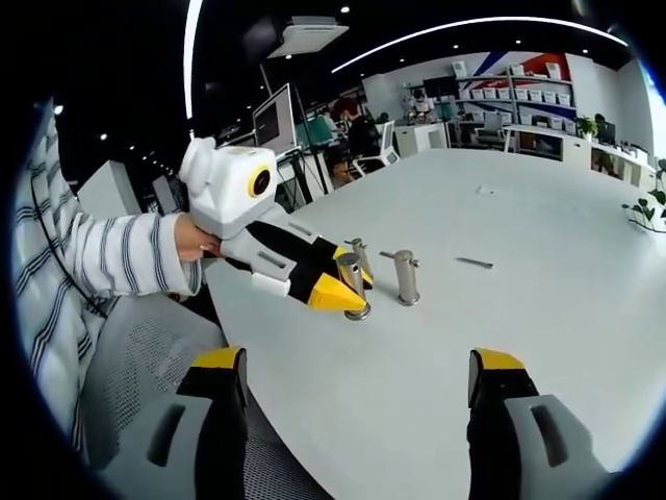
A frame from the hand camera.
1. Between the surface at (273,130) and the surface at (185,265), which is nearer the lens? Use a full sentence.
For the surface at (185,265) versus the surface at (273,130), closer to the camera is the surface at (185,265).
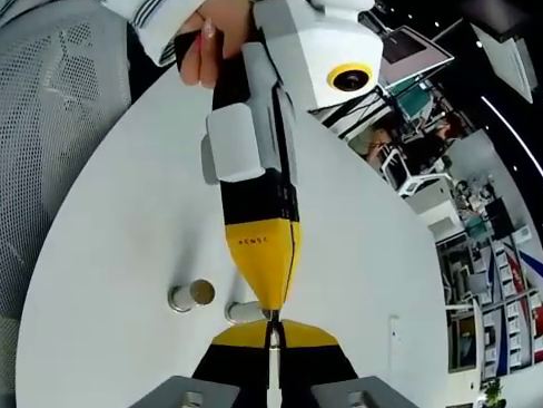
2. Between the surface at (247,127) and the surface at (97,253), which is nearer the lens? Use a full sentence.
For the surface at (97,253) versus the surface at (247,127), closer to the camera is the surface at (247,127).
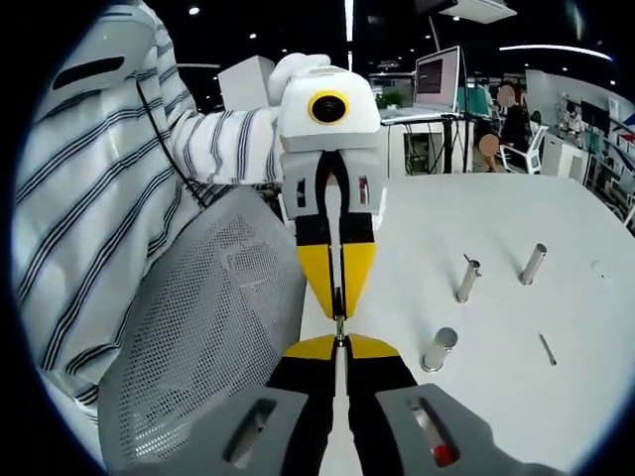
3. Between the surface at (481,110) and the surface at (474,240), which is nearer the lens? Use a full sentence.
For the surface at (474,240) versus the surface at (481,110), closer to the camera is the surface at (474,240).
